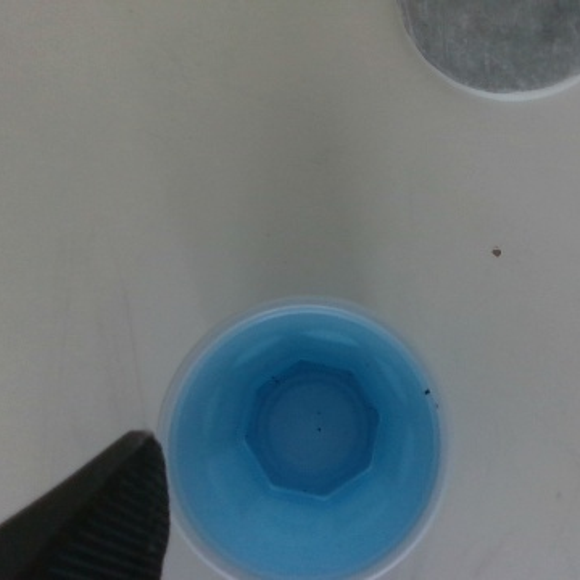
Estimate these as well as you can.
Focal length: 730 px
Is the robot's tool lined up with the cup, allowing 3 cm of error? Return a boolean.
False
